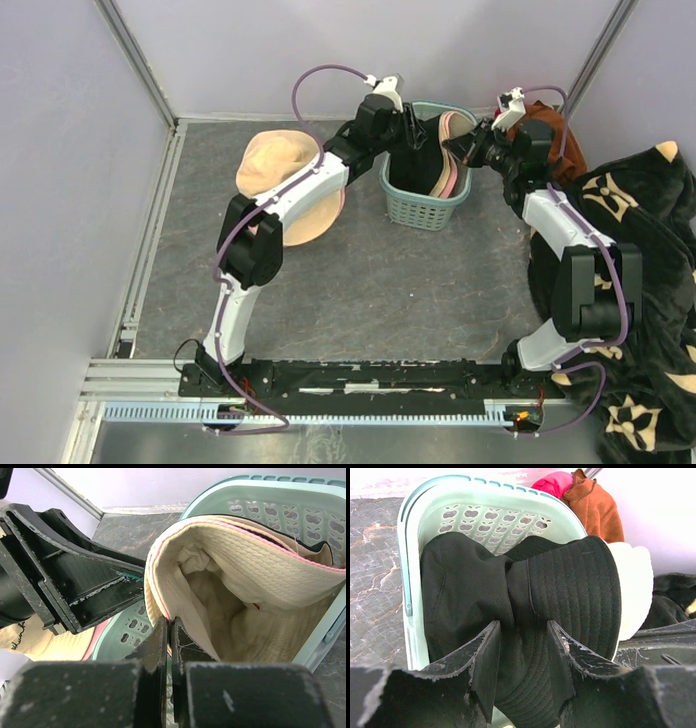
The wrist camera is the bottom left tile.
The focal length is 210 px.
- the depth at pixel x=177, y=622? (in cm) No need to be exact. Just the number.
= 13
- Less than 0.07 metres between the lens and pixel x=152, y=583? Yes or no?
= no
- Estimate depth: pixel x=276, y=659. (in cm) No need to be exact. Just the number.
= 25
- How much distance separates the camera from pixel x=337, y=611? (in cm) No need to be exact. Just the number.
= 16
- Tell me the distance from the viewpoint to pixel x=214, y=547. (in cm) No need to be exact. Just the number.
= 15
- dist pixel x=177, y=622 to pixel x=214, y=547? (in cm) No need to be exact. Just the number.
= 6
